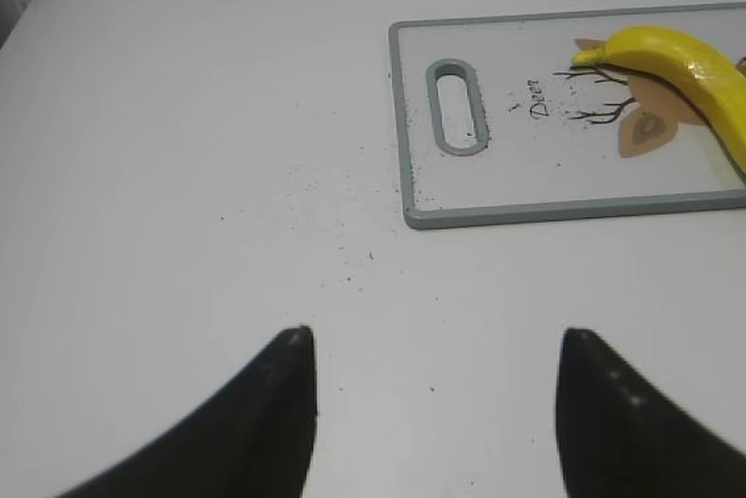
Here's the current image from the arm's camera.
Along the tool axis, the board at pixel x=526, y=215 sits beyond the tool tip by 30 centimeters.
The lateral move that lines the hand up with the board at pixel x=526, y=215 is 6 centimeters to the right.
